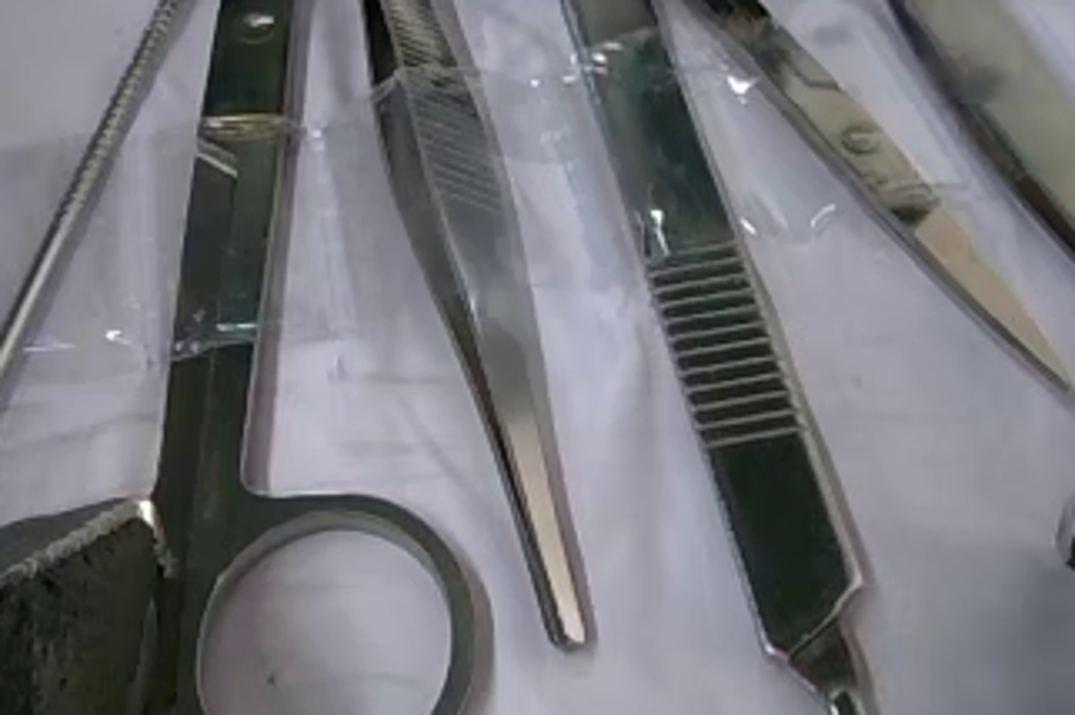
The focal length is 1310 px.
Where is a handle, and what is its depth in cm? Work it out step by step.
Location: (268, 526)
Edges: (178, 650), (475, 665)
Apparent size = sqrt((475 - 178)^2 + (665 - 650)^2) = 297 px
Real size ≈ 2.3 cm
Depth = focal length * real size / apparent size = 1310 * 2.3 / 297 = 10.1 cm
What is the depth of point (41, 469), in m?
0.111
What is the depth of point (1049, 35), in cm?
14.4
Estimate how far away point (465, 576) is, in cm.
10.2
